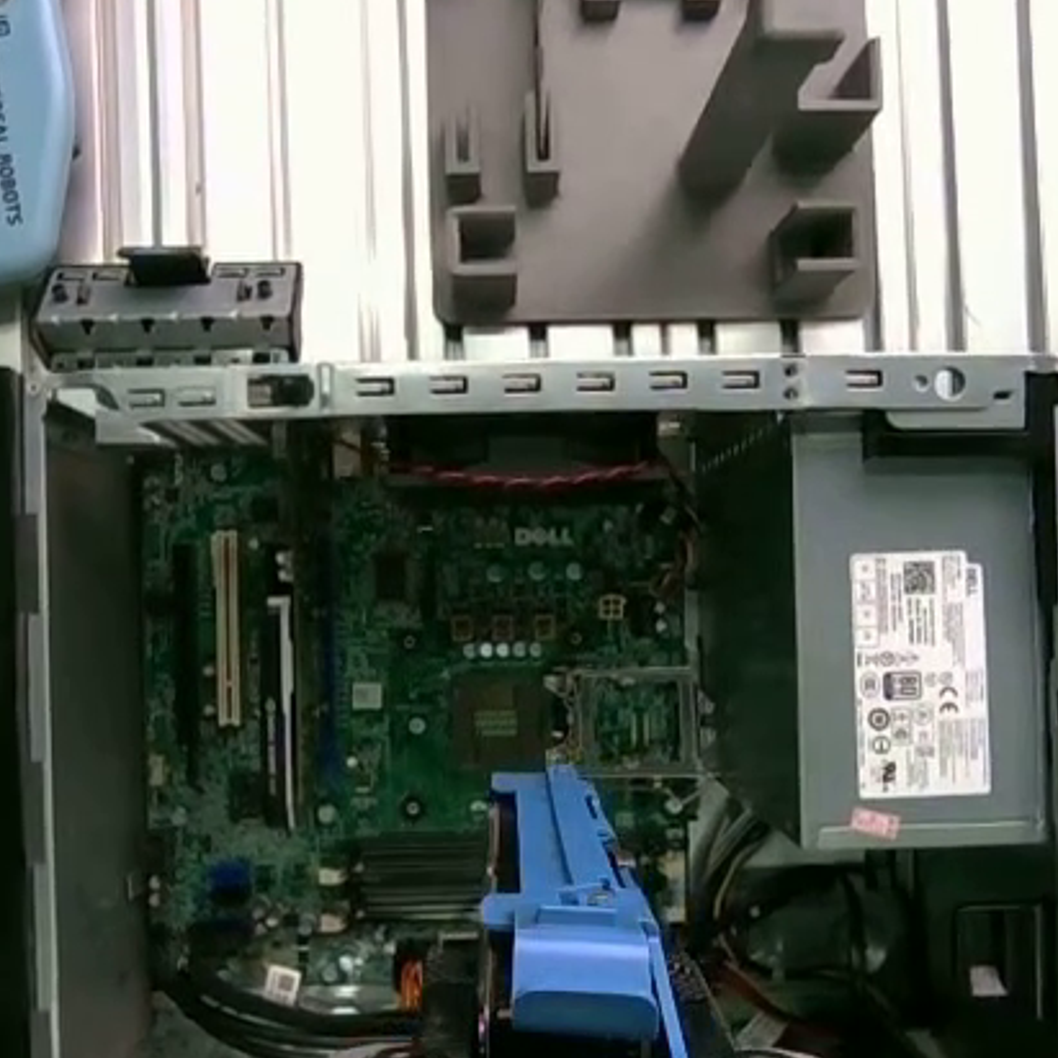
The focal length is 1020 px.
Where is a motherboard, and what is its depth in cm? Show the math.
Location: (377, 637)
Edge pixels: (148, 727), (699, 713)
Size in the image = sqrt((699 - 148)**2 + (727 - 713)**2) = 551 px
Real size ~ 24.4 cm
Depth = focal length * real size / size in the image = 1020 * 24.4 / 551 = 45.2 cm
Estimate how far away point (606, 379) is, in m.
0.30
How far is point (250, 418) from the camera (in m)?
0.30
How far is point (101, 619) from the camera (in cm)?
39.2
